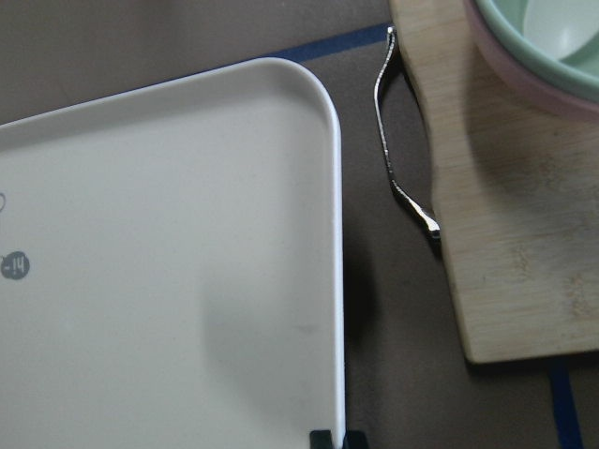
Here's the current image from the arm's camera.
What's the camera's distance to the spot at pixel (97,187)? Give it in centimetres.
24.0 centimetres

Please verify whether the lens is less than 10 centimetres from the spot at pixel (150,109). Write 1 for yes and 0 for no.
0

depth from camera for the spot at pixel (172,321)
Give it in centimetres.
21.5 centimetres

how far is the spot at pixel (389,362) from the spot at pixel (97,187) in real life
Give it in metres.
0.184 metres

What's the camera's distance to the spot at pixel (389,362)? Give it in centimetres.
22.6 centimetres

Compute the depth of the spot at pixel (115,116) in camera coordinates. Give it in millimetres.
239 millimetres

